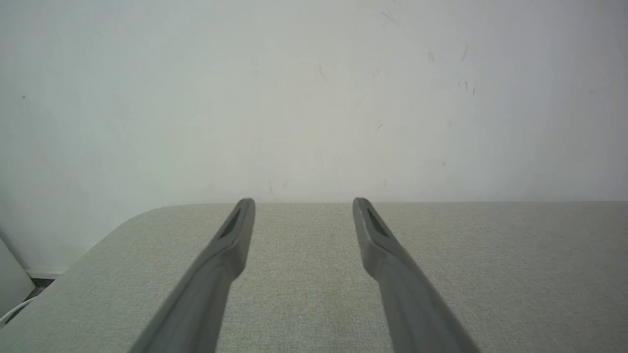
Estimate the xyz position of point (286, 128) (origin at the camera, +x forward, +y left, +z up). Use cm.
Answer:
(49.5, 5.4, 8.5)

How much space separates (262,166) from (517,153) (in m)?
0.57

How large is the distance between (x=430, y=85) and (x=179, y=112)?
0.50 metres

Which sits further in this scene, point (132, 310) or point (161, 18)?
point (161, 18)

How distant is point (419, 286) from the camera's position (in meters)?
0.07

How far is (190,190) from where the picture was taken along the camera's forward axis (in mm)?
558

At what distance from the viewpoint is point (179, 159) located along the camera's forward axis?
1.725 ft

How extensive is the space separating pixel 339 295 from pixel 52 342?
0.29 m

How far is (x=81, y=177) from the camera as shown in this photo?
54.1 cm

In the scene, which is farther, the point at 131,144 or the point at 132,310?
the point at 131,144

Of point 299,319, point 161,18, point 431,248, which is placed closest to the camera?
point 299,319

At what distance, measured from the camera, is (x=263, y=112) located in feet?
1.58

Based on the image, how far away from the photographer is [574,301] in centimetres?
22.1

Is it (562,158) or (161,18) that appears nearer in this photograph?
(161,18)

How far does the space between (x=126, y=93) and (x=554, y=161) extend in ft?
3.09

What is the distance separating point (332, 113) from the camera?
48.1 cm

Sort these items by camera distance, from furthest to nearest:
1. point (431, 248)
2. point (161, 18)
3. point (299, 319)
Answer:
point (161, 18), point (431, 248), point (299, 319)

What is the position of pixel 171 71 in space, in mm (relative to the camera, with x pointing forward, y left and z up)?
(449, 266, 187)

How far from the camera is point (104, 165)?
20.80 inches

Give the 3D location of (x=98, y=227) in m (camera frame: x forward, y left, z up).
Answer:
(0.600, 0.552, -0.151)

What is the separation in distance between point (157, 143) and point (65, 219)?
14.41 inches

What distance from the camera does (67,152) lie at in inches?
20.31

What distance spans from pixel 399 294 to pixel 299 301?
0.710 ft
